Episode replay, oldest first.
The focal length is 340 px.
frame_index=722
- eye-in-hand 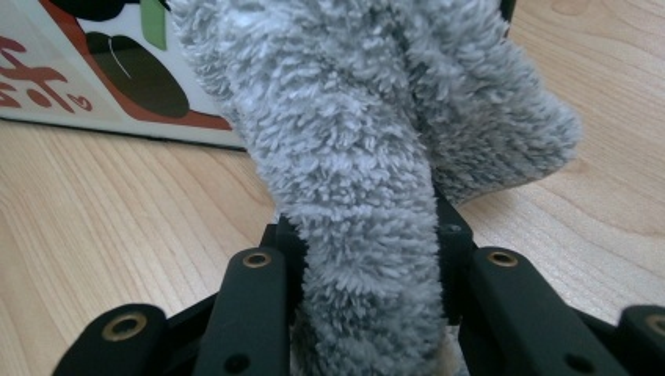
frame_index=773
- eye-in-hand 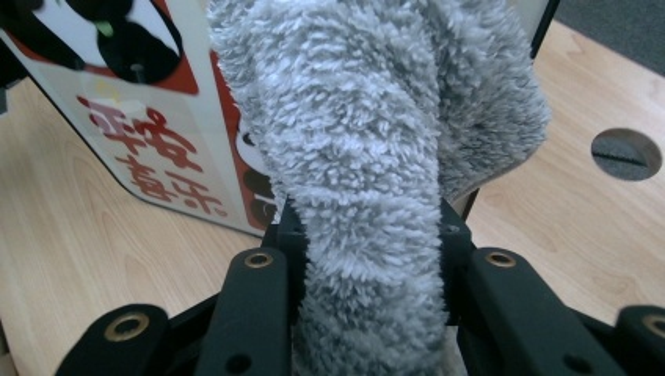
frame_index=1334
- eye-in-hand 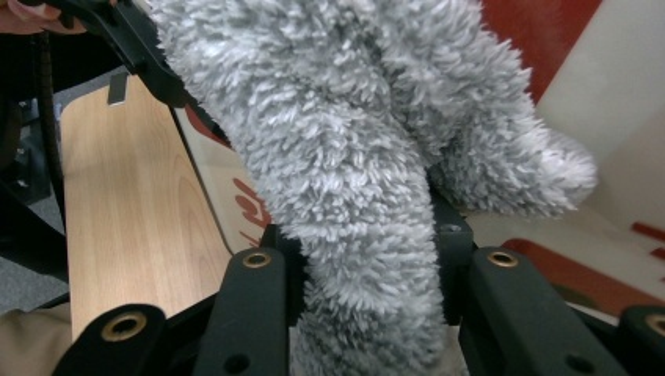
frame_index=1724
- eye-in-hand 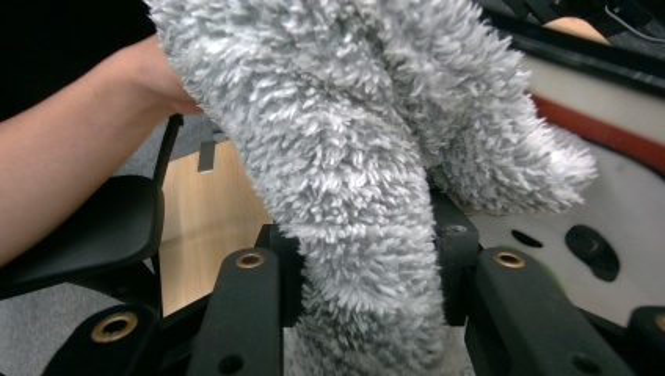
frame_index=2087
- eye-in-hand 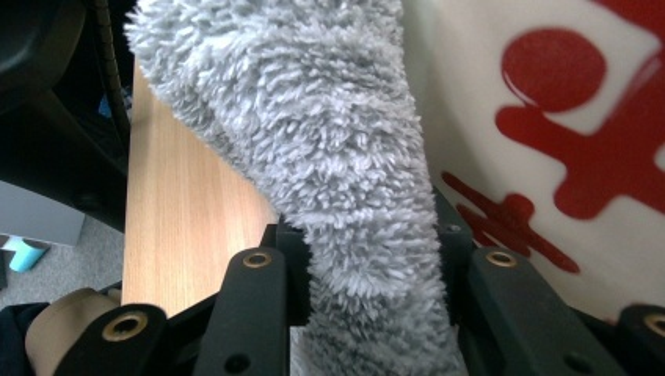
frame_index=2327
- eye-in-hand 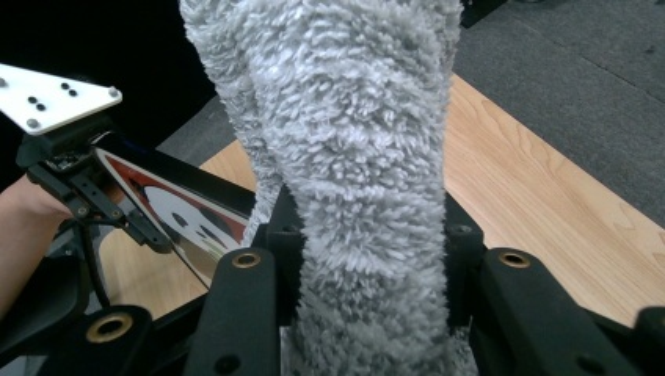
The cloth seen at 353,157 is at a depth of 0.07 m.
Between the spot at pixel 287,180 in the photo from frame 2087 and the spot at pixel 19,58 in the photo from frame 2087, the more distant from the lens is the spot at pixel 19,58 in the photo from frame 2087.
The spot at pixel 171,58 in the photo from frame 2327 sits 1.16 m from the camera.
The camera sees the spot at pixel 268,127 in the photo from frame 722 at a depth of 0.07 m.
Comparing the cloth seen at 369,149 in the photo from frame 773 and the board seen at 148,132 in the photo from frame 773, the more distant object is the board.
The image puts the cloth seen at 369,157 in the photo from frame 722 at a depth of 0.07 m.
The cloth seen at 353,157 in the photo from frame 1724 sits 0.07 m from the camera.
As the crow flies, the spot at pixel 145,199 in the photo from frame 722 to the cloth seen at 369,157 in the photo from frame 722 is 0.15 m.
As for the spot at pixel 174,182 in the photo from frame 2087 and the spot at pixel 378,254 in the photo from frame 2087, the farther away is the spot at pixel 174,182 in the photo from frame 2087.
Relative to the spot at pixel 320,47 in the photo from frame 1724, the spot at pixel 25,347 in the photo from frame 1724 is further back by 1.00 m.
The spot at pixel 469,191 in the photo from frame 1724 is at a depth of 0.08 m.
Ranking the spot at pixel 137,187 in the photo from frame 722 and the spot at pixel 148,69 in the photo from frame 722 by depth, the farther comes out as the spot at pixel 137,187 in the photo from frame 722.
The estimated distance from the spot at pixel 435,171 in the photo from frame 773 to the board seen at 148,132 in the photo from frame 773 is 0.22 m.
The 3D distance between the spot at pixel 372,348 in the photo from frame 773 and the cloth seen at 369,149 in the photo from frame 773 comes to 0.04 m.
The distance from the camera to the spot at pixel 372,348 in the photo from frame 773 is 0.07 m.
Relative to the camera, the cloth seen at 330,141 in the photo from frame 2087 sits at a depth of 0.07 m.
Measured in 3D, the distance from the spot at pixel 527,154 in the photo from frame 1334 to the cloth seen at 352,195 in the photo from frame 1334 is 0.04 m.
